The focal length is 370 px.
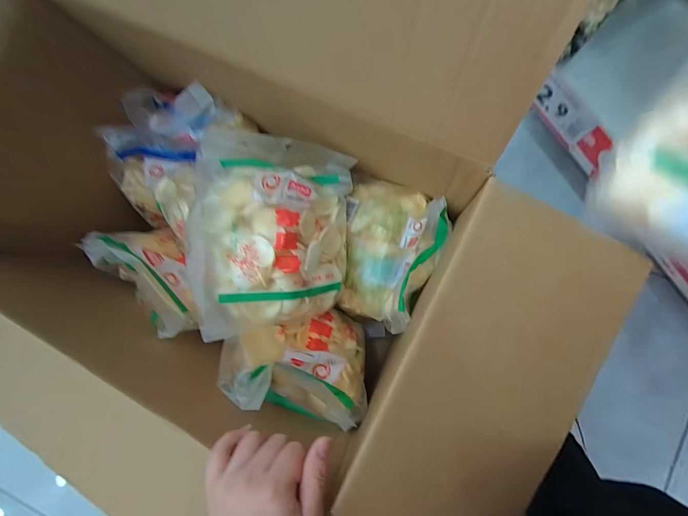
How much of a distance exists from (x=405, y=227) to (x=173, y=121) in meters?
0.36

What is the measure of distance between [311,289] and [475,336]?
20.7 centimetres

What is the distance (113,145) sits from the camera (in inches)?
20.40

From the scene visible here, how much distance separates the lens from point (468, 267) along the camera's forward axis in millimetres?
288

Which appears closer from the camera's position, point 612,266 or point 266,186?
point 612,266

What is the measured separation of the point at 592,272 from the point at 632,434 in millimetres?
434

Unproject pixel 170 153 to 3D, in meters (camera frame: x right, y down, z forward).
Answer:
(-0.258, -0.156, 0.545)

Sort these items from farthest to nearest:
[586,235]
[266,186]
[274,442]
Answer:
[266,186] > [274,442] > [586,235]

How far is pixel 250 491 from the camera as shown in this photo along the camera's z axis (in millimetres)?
274

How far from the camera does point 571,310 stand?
11.56 inches

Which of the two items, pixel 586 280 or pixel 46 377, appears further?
pixel 46 377

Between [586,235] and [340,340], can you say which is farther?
[340,340]

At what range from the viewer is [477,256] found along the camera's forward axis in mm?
288

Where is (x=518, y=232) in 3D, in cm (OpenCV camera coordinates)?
(13.7, -2.0, 28.7)

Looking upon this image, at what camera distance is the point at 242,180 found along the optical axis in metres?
0.41

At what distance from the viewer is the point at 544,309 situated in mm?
295

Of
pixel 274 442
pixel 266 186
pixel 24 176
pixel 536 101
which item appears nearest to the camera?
pixel 274 442

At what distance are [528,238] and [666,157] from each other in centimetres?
10.3

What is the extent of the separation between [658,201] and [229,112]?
19.26 inches

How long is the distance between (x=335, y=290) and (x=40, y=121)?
61.2 cm

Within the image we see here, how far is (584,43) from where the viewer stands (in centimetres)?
47.6

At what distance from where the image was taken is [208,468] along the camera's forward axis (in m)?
0.30

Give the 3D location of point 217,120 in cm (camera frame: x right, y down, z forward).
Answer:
(-17.7, -19.3, 51.3)
